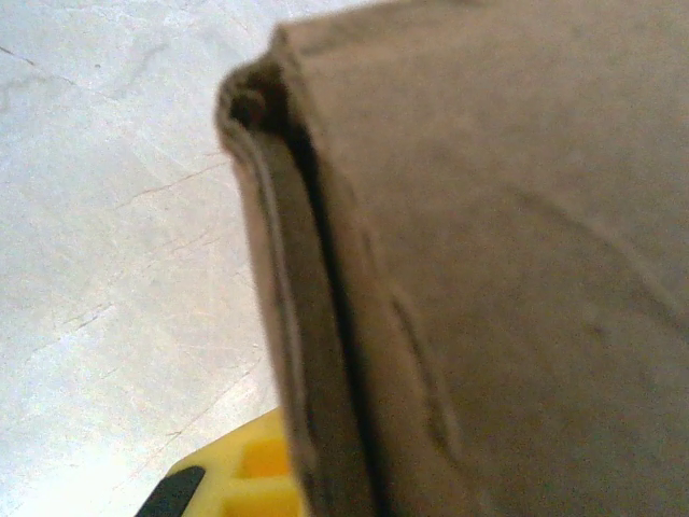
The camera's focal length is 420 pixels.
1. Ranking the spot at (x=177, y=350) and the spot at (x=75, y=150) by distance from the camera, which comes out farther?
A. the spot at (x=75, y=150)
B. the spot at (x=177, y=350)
B. the spot at (x=177, y=350)
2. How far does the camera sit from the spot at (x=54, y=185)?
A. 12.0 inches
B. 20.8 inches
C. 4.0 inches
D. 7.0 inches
D. 7.0 inches
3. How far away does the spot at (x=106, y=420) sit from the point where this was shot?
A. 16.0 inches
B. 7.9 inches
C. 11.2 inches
B. 7.9 inches
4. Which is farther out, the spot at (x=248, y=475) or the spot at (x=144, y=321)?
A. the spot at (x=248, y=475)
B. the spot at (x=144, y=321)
B. the spot at (x=144, y=321)
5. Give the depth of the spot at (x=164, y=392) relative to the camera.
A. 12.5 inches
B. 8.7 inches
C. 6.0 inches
B. 8.7 inches
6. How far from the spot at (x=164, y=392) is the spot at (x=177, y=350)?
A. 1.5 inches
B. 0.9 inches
B. 0.9 inches
